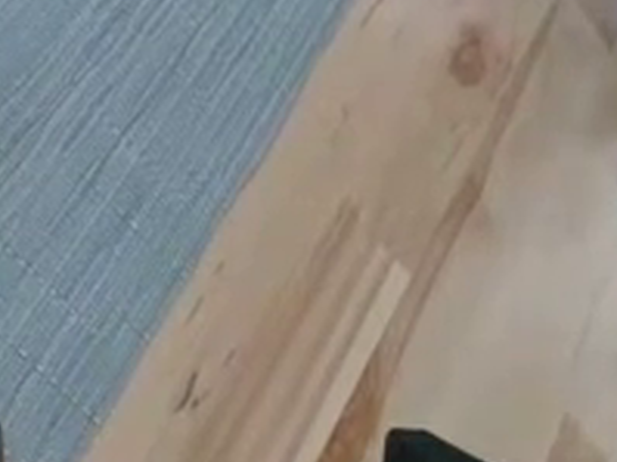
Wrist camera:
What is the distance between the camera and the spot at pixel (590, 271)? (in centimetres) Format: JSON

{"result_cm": 45.8}

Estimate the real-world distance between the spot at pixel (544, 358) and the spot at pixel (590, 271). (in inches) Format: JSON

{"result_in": 2.3}

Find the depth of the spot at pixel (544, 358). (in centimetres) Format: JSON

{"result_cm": 41.8}

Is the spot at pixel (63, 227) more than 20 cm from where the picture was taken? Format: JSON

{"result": true}

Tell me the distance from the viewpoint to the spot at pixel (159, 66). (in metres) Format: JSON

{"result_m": 0.315}

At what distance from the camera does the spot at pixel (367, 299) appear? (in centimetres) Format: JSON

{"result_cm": 35.4}

